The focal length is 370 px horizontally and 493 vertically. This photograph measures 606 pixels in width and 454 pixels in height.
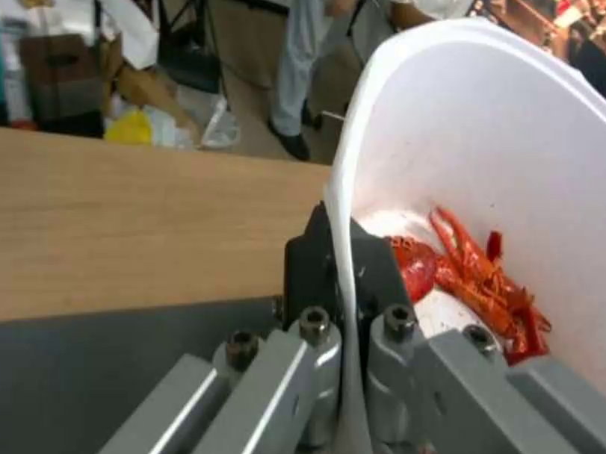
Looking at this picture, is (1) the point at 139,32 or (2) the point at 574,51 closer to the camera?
(2) the point at 574,51

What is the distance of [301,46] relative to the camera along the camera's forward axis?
1931 millimetres

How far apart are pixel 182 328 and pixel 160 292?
5.2cm

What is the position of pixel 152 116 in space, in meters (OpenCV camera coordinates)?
(-0.648, -0.360, 1.558)

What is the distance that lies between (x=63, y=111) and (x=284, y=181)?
56.2 centimetres

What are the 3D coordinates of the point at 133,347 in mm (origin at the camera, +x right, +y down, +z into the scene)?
(-216, 115, 457)

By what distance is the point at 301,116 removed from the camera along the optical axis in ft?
7.674

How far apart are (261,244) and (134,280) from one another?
0.210 metres

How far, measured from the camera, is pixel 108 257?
0.505 m

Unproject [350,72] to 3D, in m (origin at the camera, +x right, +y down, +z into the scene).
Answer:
(0.385, -0.934, 2.939)

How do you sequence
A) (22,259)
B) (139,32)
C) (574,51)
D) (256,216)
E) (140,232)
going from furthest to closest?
1. (139,32)
2. (574,51)
3. (256,216)
4. (140,232)
5. (22,259)

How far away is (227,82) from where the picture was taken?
89.30 inches

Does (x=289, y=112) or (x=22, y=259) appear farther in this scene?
(x=289, y=112)

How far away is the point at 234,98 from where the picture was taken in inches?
87.16

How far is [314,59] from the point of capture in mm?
1938

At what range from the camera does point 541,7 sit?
1.195 metres

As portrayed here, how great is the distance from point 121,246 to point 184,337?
0.464 feet

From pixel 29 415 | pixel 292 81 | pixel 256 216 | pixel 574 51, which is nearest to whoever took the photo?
pixel 29 415

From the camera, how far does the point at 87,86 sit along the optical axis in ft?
2.849

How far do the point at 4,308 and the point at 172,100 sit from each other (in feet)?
4.514

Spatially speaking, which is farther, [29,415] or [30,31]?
[30,31]

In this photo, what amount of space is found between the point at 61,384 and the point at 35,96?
634mm

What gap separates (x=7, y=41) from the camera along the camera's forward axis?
2.678 feet
